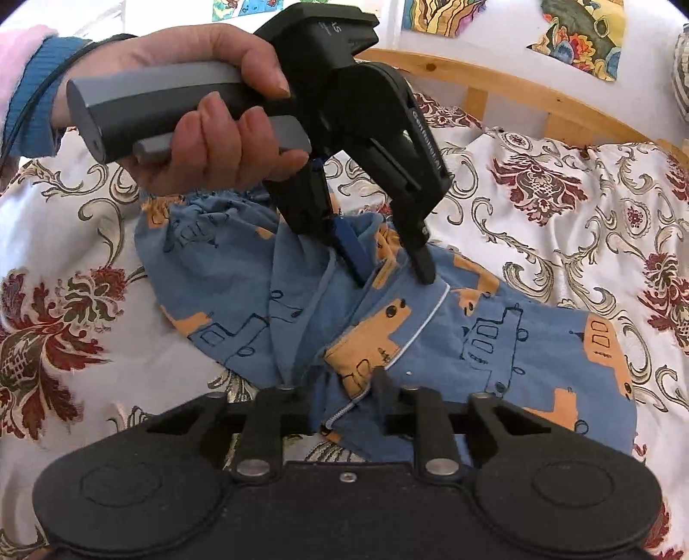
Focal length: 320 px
Question: is the camera less than 50 centimeters away from the floral bedspread at x=560, y=215
Yes or no?
Answer: yes

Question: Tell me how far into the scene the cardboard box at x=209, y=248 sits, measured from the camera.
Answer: I can't see the cardboard box here.

Question: Of the two, point x=131, y=238 and point x=445, y=346, which is closest to the camera?
Answer: Point x=445, y=346.

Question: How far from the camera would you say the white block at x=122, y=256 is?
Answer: This image doesn't seem to have a white block in it.

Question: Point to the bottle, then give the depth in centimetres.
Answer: I can't spot any bottle.

Question: please estimate depth for the blue pants at x=496, y=344
Answer: It's about 20.3 centimeters away.

